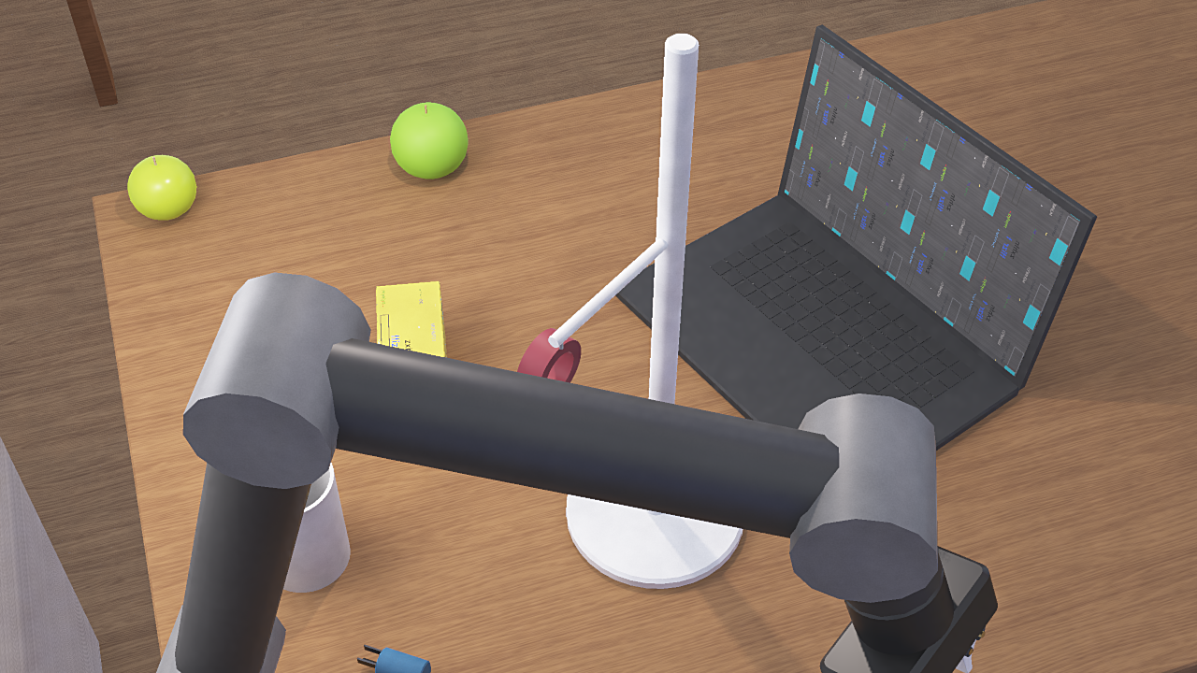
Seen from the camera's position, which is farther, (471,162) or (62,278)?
(62,278)

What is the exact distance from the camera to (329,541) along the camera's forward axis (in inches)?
48.70

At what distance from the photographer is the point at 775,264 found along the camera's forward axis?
152.0cm

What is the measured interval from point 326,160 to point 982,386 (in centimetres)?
75.0

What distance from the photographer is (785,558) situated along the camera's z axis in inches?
50.93

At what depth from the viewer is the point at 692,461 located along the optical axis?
0.80 m

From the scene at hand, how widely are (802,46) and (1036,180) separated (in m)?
1.95

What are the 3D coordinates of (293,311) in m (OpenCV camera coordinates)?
(-0.163, -0.013, 0.789)

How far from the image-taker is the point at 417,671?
118.5 cm

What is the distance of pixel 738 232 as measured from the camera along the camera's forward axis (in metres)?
1.55

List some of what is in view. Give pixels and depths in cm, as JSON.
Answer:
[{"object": "laptop", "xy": [878, 262], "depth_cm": 150.3}]

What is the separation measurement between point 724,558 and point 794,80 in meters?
0.69

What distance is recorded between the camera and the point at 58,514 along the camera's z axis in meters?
2.35

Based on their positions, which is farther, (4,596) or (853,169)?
(4,596)

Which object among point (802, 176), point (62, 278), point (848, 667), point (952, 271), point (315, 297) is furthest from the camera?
point (62, 278)

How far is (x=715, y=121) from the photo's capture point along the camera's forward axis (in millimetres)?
1692

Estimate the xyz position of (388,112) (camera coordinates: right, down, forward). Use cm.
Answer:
(-43.1, -46.0, 302.7)

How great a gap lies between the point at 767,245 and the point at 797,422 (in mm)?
235
